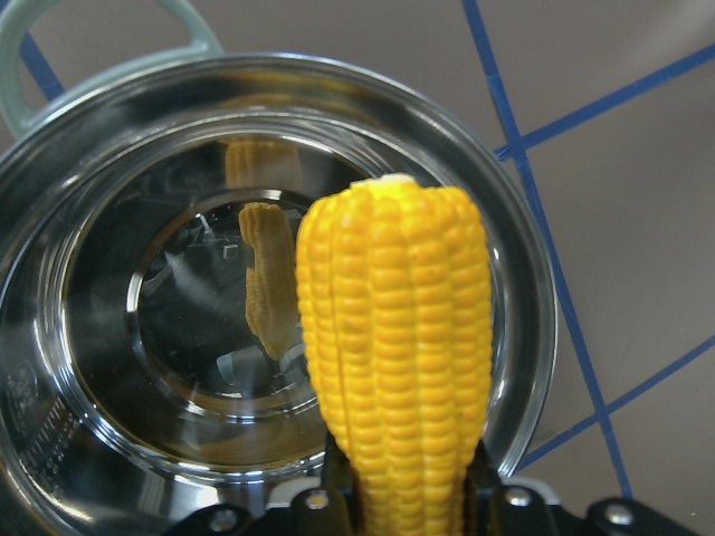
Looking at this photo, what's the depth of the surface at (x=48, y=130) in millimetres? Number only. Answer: 156
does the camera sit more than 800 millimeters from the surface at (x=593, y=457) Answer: no
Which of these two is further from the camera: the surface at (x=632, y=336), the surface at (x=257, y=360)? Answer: surface at (x=632, y=336)
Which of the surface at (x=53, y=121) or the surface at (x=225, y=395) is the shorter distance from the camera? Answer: surface at (x=53, y=121)
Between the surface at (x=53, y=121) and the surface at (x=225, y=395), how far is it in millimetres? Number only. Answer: 195
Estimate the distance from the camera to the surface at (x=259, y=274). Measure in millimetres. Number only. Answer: 292
